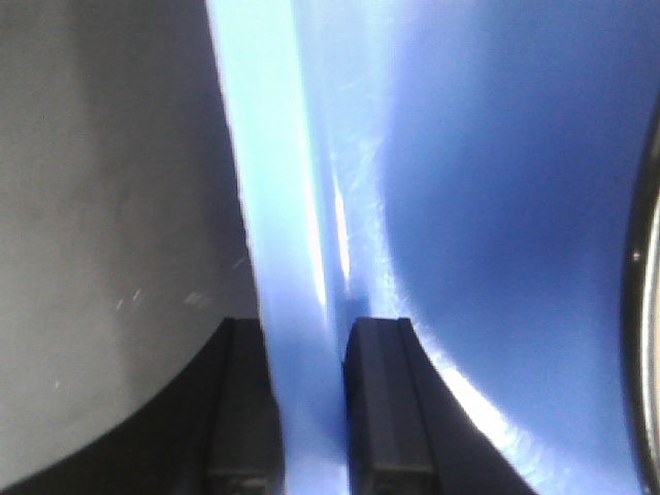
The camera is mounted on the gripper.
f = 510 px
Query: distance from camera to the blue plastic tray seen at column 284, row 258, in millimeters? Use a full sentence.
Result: The distance between the lens and the blue plastic tray seen at column 284, row 258 is 97 millimeters.
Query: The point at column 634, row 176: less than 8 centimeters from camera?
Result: Nope
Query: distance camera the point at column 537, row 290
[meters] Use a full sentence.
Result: Along the camera's viewing axis, the point at column 537, row 290 is 0.142 meters out.
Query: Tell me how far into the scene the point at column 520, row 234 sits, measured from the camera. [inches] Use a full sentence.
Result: The point at column 520, row 234 is at a depth of 5.5 inches.
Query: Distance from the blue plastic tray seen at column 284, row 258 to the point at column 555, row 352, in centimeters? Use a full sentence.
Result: From the point at column 555, row 352 to the blue plastic tray seen at column 284, row 258 it is 9.0 centimeters.
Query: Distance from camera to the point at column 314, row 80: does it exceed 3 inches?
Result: Yep
